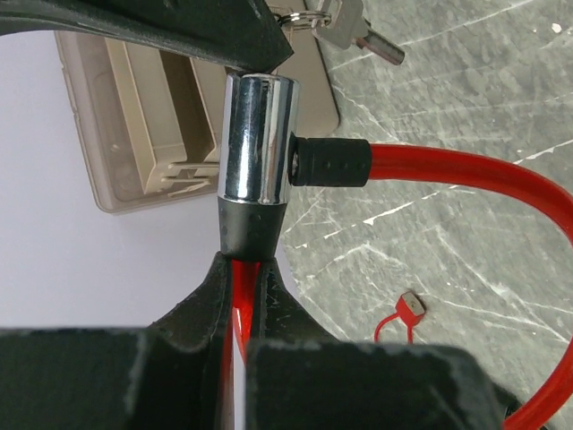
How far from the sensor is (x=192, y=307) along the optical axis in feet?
0.296

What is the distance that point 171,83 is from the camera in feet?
1.783

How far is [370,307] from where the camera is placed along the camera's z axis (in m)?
0.582

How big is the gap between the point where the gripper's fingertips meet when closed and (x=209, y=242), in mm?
609

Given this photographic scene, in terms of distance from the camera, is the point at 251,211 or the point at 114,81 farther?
the point at 114,81

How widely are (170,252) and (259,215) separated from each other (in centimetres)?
62.3

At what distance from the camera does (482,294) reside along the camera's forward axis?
0.411 metres

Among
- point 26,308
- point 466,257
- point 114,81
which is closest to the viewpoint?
point 466,257

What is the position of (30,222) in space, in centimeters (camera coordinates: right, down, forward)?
(-42.7, 1.3, 62.2)

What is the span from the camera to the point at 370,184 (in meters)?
0.526

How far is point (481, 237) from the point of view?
0.398 metres

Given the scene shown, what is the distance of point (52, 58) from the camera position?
0.698 m

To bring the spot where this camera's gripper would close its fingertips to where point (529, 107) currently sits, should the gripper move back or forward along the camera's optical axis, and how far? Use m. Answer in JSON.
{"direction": "forward", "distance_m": 0.182}

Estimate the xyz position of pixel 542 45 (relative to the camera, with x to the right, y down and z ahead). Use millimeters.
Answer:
(202, -134, 313)

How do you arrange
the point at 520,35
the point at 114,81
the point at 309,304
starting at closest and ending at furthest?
the point at 520,35 → the point at 114,81 → the point at 309,304

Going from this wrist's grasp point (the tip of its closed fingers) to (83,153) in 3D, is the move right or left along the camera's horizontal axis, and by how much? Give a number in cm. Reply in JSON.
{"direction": "left", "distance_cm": 32.5}

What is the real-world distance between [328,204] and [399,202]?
0.154 meters

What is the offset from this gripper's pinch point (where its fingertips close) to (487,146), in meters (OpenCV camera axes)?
(0.202, -0.083, 0.222)

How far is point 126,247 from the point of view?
0.677m

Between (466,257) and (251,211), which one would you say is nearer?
(251,211)

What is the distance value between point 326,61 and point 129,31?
0.476m

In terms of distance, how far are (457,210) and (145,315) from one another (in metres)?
0.527

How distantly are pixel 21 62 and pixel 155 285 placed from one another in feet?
1.547

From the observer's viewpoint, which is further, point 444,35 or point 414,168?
point 444,35

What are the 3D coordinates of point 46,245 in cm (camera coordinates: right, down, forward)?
(-40.2, 5.2, 62.3)

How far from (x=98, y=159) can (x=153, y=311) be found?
27.8 centimetres

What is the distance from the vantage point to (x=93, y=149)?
0.624 meters
